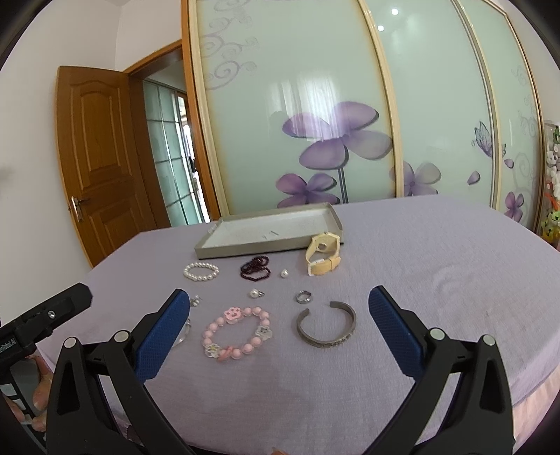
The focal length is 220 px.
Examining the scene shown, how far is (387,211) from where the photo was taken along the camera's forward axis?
50.4cm

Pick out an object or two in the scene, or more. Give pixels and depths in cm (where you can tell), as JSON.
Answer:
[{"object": "open grey metal cuff", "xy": [327, 327], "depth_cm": 22.0}, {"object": "pink bead bracelet", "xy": [236, 332]}, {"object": "empty grey tray", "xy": [224, 241]}, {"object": "lavender bedspread", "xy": [420, 280], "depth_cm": 25.1}, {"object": "wardrobe doors", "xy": [298, 87], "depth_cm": 77.1}, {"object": "small ring", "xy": [303, 297]}]

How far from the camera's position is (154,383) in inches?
6.27

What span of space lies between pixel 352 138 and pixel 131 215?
5.433 feet

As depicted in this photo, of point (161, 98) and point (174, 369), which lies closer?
point (174, 369)

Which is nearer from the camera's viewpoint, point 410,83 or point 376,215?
point 376,215

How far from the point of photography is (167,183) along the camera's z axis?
218.9cm

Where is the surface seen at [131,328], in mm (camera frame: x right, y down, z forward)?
(-225, 152, 243)

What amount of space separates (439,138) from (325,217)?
0.858m

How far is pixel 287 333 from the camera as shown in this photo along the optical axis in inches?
8.78

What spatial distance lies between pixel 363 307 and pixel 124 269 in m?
0.529

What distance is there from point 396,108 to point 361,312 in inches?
36.13

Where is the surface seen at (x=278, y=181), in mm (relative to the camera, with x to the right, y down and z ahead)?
(-5, -200, 937)

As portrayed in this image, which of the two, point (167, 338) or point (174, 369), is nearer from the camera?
point (167, 338)

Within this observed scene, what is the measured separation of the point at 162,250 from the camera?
1.665 ft

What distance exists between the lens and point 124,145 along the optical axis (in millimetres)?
1359

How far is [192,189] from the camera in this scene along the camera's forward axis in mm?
2837

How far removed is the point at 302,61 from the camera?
2.364 ft
